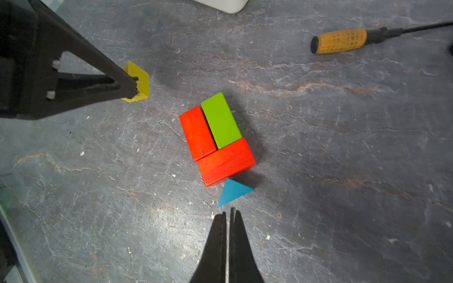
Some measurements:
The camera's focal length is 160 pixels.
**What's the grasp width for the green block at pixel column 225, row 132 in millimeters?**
30 mm.

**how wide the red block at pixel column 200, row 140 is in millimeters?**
30 mm.

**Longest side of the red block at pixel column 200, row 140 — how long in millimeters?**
58 mm.

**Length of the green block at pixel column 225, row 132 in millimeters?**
60 mm.

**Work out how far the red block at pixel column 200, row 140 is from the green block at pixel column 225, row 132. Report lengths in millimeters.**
31 mm.

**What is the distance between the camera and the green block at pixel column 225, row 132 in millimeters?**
182 mm.

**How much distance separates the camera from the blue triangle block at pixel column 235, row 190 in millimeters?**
165 mm.

